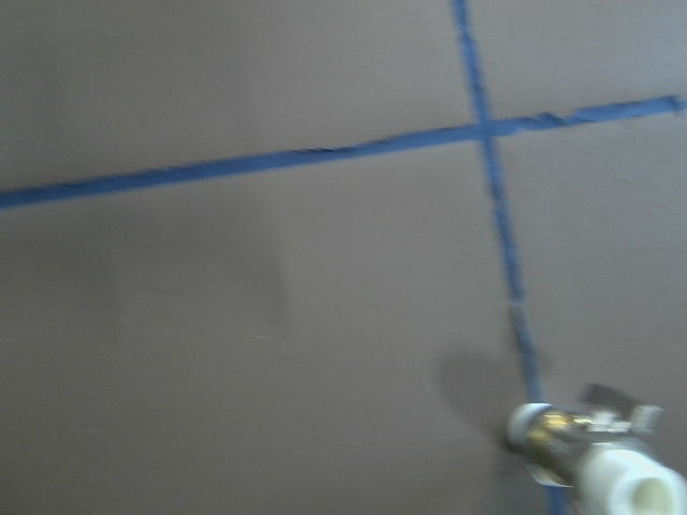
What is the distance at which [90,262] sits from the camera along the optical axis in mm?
290

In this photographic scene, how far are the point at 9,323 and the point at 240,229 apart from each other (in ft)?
0.471

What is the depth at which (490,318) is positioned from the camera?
0.990 ft

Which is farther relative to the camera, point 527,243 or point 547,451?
point 527,243

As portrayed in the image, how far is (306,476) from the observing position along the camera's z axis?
0.971 feet

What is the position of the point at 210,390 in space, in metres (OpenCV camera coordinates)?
(-0.078, 0.076, 0.293)

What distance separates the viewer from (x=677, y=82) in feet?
1.013

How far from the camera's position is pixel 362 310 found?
29.8 centimetres

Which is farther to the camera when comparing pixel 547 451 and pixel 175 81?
pixel 175 81

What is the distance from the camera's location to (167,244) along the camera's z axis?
0.292 m

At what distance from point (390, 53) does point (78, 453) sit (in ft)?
0.978

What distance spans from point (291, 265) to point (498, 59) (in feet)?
0.581

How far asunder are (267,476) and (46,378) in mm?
140

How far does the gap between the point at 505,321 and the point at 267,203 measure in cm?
15.9

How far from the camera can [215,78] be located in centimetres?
29.4

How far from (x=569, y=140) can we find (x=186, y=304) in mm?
251

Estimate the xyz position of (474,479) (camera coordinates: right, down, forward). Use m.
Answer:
(0.079, 0.132, 0.301)

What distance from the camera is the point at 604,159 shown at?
1.004ft

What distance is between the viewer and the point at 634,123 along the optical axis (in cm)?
30.7

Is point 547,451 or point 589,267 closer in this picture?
point 547,451

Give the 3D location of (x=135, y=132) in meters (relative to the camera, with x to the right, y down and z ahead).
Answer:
(-0.122, -0.075, 0.292)
